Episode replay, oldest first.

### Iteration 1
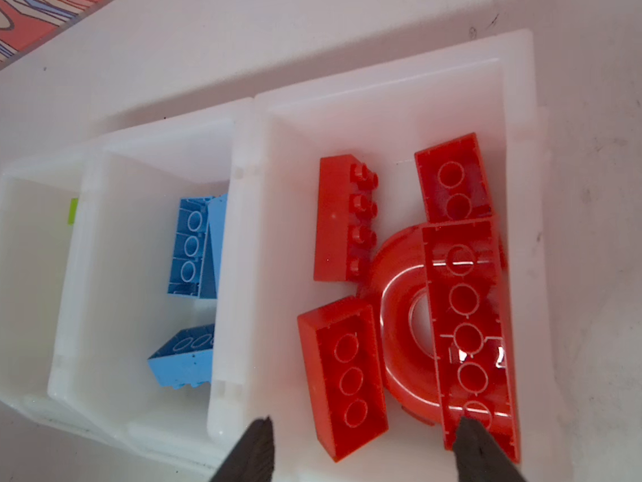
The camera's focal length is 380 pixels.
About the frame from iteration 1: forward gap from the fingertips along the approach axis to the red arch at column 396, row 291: 9.1 cm

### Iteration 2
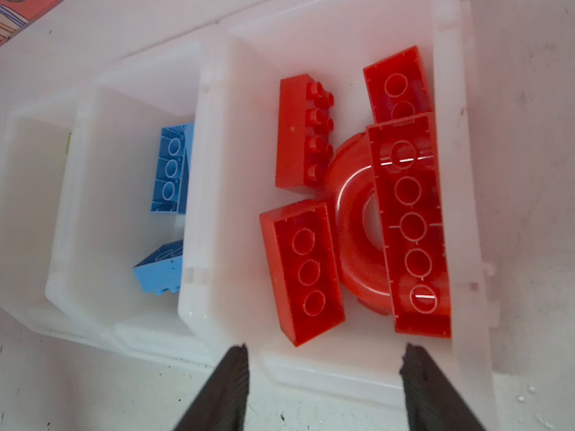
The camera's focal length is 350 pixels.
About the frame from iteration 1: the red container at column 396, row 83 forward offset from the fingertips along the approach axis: 9.6 cm
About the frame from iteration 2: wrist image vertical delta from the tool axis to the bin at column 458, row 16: 7.5 cm up
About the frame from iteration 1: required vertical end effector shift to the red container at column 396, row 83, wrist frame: 6.6 cm up
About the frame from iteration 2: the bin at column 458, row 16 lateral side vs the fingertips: right
